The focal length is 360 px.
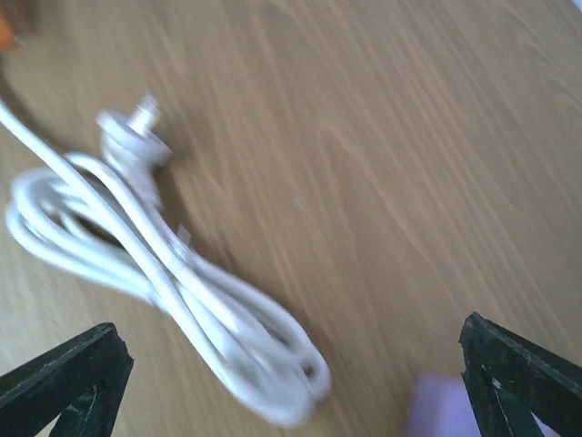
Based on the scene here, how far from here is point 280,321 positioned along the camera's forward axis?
0.174m

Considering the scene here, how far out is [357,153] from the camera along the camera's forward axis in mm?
215

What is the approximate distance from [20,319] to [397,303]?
0.627 ft

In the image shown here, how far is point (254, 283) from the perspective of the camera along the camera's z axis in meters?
0.188

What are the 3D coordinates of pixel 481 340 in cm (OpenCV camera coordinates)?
(4.5, 2.9, 8.4)

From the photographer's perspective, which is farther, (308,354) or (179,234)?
(179,234)

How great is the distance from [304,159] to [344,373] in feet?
0.390

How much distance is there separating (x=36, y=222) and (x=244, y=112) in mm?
123

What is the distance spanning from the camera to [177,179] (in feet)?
0.658

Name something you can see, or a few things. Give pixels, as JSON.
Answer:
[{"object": "cord", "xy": [164, 291]}]

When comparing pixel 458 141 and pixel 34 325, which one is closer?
pixel 34 325

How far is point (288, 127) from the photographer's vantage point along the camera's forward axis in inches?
8.51

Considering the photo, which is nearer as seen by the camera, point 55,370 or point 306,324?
point 55,370

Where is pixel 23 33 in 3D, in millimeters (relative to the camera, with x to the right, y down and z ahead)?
(-168, -116, 220)

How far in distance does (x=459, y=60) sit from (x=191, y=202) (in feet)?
0.667

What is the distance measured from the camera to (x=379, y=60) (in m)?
0.237

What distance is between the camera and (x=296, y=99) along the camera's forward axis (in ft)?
0.729

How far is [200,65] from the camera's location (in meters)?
0.224
